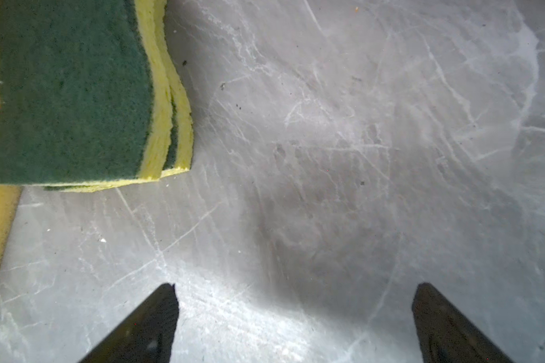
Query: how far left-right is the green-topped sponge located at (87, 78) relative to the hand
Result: I'd say 8.4 centimeters left.
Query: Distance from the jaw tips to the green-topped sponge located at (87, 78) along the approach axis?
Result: That'd be 4.7 centimeters.
